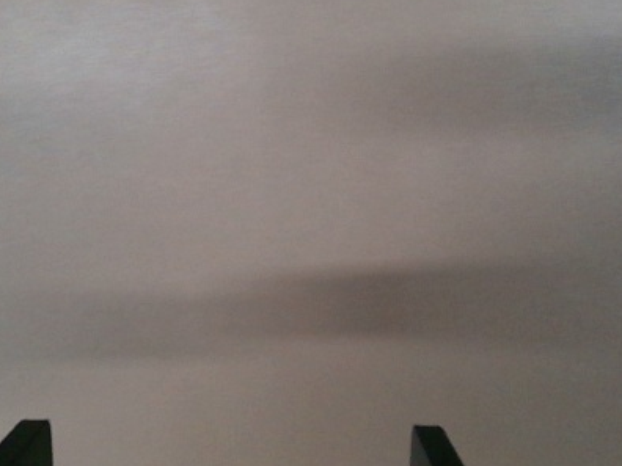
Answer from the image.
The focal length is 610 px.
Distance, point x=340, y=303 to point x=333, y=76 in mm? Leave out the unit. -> 93
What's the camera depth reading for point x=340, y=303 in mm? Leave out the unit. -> 258
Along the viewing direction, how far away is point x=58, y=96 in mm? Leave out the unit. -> 238
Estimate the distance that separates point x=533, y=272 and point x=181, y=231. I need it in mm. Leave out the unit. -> 145
